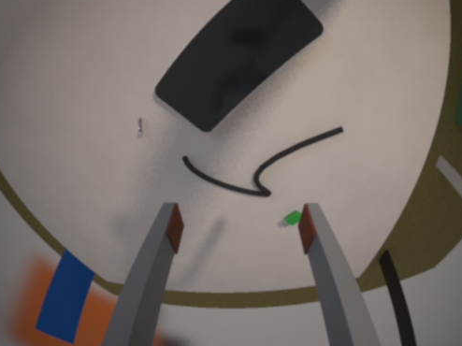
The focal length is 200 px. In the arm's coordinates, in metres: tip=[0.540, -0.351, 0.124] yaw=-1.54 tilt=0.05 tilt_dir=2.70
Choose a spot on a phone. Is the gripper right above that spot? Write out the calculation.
Phone: at (238, 51)
Spot straight below the gripper: (243, 133)
Gap right in the image: about -0.005 m
Gap up in the image: about 0.082 m
Image right, in the arm's axes = (cos(yaw), sin(yaw)) = (cos(-1.54), sin(-1.54)) = (0.031, -1.000)
Image up, in the arm's axes = (-sin(yaw), cos(yaw)) = (1.000, 0.031)
Move = gap right * image right + gap up * image up = -0.005 * (0.031, -1.000) + 0.082 * (1.000, 0.031) = (0.082, 0.008) m
New position = tip + move = (0.540, -0.351) + (0.082, 0.008) = (0.622, -0.343) m
Distance to move = sqrt(0.082^2 + 0.008^2) = 0.082 m
Lined up (within 0.02 m)? 0.082 >= 0.02, so no
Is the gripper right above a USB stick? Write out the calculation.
USB stick: at (291, 219)
Spot straight below the gripper: (243, 133)
Gap right in the image: about 0.068 m
Gap up in the image: about -0.122 m
Image right, in the arm's axes = (cos(yaw), sin(yaw)) = (cos(-1.54), sin(-1.54)) = (0.031, -1.000)
Image up, in the arm's axes = (-sin(yaw), cos(yaw)) = (1.000, 0.031)
Move = gap right * image right + gap up * image up = 0.068 * (0.031, -1.000) + (-0.122) * (1.000, 0.031) = (-0.120, -0.072) m
New position = tip + move = (0.540, -0.351) + (-0.120, -0.072) = (0.420, -0.423) m
Distance to move = sqrt((-0.120)^2 + (-0.072)^2) = 0.140 m
Lined up (within 0.02 m)? 0.140 >= 0.02, so no
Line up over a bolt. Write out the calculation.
Bolt: at (140, 126)
Spot straight below the gripper: (243, 133)
Gap right in the image: about -0.110 m
Gap up in the image: about 0.014 m
Image right, in the arm's axes = (cos(yaw), sin(yaw)) = (cos(-1.54), sin(-1.54)) = (0.031, -1.000)
Image up, in the arm's axes = (-sin(yaw), cos(yaw)) = (1.000, 0.031)
Move = gap right * image right + gap up * image up = -0.110 * (0.031, -1.000) + 0.014 * (1.000, 0.031) = (0.011, 0.110) m
New position = tip + move = (0.540, -0.351) + (0.011, 0.110) = (0.551, -0.241) m
Distance to move = sqrt(0.011^2 + 0.110^2) = 0.111 m
Already lined up (within 0.02 m)? 0.111 >= 0.02, so no
